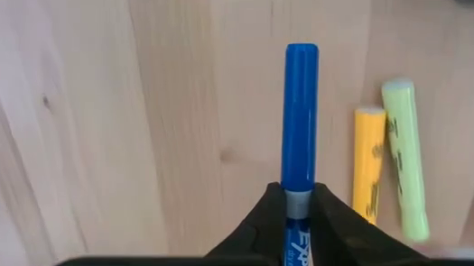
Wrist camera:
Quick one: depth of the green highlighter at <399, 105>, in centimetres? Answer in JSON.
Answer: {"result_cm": 17.8}
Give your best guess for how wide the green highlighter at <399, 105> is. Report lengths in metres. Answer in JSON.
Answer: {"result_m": 0.017}
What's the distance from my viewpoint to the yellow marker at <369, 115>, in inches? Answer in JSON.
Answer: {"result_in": 7.1}
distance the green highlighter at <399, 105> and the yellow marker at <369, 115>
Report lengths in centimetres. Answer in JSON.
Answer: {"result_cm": 1.9}
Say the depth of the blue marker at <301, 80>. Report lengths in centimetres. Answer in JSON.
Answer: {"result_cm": 9.2}
